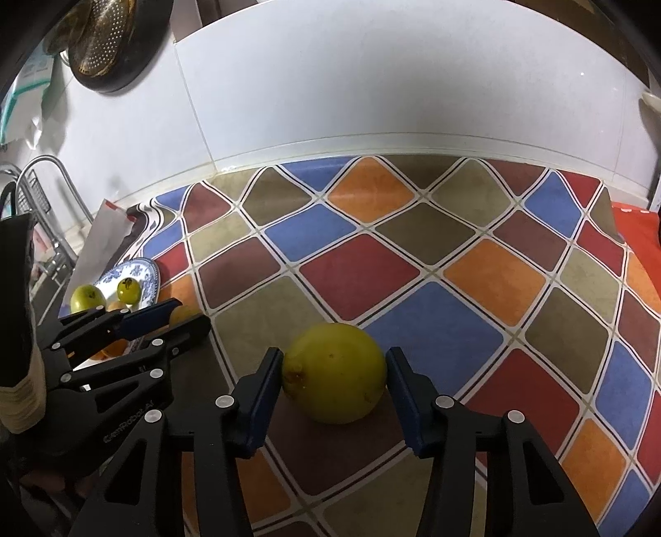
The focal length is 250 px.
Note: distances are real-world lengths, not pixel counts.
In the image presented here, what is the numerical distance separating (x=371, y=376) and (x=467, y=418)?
0.145 ft

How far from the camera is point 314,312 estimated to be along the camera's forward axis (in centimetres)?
17.1

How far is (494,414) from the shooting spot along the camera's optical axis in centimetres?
10.4

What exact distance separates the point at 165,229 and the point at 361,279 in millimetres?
310

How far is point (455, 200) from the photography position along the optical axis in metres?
0.23

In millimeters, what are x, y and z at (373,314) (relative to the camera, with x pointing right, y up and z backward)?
(25, -20, -162)

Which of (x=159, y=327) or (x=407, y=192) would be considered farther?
(x=407, y=192)

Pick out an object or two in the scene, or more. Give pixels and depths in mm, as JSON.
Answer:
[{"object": "big yellow lemon", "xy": [336, 374], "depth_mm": 95}]

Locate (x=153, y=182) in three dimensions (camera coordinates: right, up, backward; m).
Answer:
(-0.293, 0.165, -0.311)

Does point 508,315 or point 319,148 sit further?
point 319,148

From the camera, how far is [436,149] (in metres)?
0.23

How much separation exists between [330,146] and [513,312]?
9.57 inches

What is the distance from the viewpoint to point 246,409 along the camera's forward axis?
0.07 meters

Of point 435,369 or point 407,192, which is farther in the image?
point 407,192

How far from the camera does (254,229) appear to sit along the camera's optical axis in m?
0.26

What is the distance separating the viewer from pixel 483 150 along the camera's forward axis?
0.722 ft

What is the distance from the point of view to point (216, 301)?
192 mm

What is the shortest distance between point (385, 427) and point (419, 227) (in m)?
0.17
